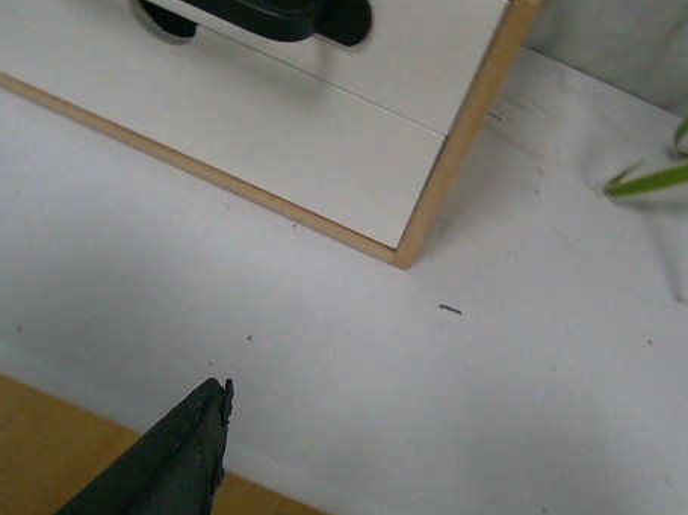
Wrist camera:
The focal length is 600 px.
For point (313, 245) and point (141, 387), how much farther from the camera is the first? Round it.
~8 centimetres

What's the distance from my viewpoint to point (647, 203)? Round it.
~51 centimetres

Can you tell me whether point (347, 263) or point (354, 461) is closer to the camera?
Point (354, 461)

